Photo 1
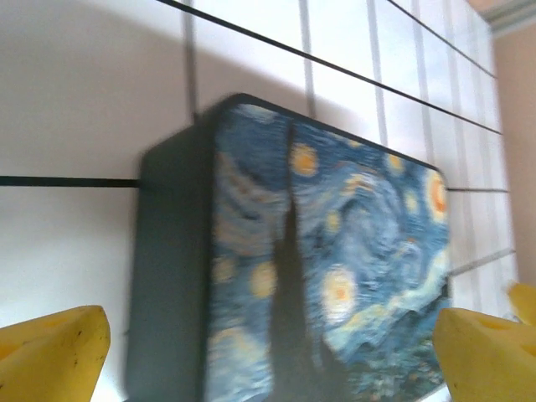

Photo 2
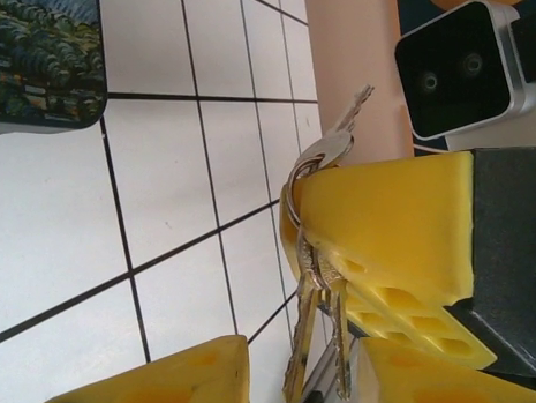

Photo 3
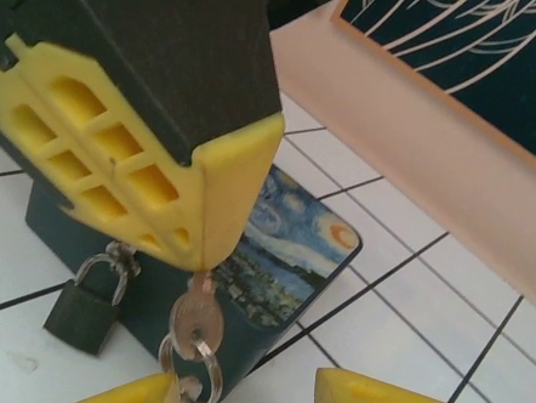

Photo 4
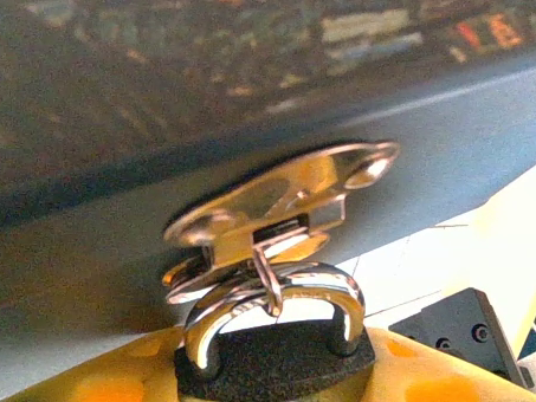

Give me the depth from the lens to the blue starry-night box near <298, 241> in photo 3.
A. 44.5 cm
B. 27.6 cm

B

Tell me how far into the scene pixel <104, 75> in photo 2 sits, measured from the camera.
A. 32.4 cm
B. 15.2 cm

B

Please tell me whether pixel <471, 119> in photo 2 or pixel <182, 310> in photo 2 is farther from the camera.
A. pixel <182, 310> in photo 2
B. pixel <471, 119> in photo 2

A

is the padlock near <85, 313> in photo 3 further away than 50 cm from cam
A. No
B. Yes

A

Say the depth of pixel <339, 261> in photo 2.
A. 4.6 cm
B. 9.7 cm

B

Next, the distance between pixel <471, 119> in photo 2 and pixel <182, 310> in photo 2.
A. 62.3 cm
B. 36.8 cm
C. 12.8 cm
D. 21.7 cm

D

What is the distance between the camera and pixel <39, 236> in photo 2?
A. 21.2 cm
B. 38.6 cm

A

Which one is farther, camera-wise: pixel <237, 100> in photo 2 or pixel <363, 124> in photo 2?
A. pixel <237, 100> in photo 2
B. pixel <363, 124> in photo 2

B

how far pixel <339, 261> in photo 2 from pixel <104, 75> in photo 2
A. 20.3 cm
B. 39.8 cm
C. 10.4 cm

C

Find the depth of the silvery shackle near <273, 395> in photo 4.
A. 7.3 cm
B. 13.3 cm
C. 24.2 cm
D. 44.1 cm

A

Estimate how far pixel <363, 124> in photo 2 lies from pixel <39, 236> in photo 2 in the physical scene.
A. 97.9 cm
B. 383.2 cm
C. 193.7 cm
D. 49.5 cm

D

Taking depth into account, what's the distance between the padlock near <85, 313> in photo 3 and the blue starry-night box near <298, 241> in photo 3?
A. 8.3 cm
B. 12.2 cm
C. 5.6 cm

B

